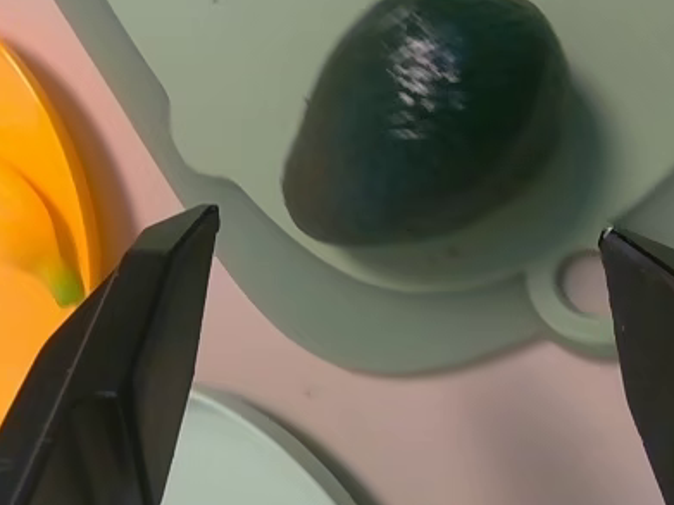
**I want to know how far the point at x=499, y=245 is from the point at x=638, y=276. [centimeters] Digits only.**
8.9

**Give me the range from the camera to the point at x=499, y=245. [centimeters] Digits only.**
19.8

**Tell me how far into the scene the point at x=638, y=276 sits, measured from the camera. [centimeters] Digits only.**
10.9

